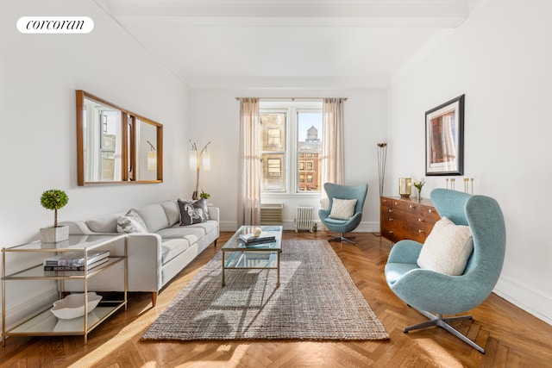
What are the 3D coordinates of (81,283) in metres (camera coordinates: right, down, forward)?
(-1.68, 0.86, 2.24)

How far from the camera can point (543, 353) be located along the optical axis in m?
1.75

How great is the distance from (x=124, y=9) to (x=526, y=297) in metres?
5.12

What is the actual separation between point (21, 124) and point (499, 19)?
14.7 ft

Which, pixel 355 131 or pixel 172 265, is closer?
pixel 172 265

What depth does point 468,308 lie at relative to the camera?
1.78m

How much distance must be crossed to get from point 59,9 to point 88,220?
196 centimetres

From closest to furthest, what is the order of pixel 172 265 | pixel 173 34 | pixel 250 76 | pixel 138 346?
pixel 138 346 < pixel 172 265 < pixel 173 34 < pixel 250 76

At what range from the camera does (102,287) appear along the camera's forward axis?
2271 millimetres

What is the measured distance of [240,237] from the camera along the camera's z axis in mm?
2965

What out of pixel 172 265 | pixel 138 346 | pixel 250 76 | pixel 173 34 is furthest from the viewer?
pixel 250 76

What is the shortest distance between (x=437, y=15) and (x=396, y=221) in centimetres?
271

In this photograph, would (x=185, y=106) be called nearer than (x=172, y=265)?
No

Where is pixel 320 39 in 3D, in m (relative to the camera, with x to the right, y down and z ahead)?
(0.65, -2.12, 3.79)

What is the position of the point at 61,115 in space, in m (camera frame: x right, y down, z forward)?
(-1.99, -0.64, 2.41)

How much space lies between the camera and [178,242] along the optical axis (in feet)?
9.58

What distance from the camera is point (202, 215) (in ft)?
13.7

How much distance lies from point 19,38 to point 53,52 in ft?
0.91

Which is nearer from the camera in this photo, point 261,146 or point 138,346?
point 138,346

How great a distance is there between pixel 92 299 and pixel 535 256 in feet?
12.4

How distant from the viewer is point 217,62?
15.1ft

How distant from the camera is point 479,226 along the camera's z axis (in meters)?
1.69

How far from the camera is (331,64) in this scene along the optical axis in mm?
4637
